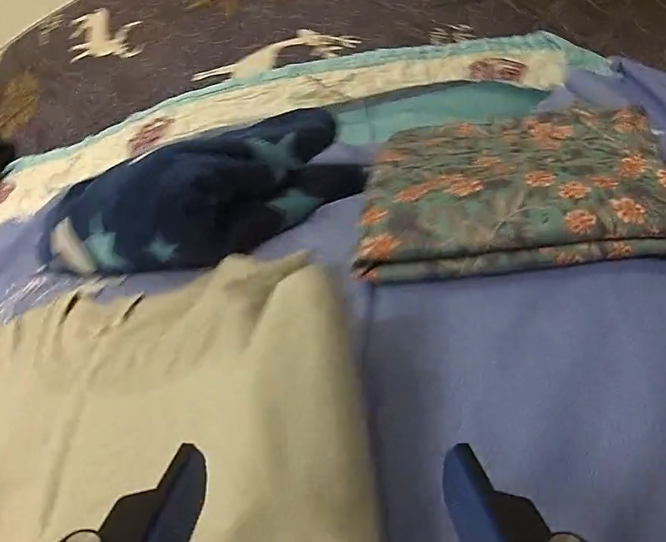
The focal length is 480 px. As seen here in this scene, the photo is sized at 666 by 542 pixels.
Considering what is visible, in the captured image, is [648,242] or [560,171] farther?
[560,171]

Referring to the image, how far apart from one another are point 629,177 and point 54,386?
1.295 feet

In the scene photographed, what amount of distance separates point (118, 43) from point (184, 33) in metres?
0.207

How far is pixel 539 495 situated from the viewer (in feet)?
0.502

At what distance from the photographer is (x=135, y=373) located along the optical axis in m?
0.264

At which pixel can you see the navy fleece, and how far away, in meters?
(206, 199), 0.315 meters

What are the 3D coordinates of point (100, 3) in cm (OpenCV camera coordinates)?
(-59.9, -72.7, 101.9)

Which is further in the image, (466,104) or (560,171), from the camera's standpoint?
(466,104)

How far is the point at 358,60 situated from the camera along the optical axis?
0.720 metres

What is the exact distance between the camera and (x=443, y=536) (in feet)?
0.500

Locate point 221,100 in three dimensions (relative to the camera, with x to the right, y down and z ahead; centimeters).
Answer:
(-17.9, -28.2, 74.0)

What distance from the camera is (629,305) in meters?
0.208

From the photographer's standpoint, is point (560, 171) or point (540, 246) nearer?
point (540, 246)

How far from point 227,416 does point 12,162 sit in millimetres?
1173

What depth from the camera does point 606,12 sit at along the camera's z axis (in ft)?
2.180

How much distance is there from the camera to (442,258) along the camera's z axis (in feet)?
0.822

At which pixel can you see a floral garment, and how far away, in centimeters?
(532, 193), 25.3 centimeters

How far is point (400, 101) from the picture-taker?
603 millimetres

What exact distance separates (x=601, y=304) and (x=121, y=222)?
33.0cm
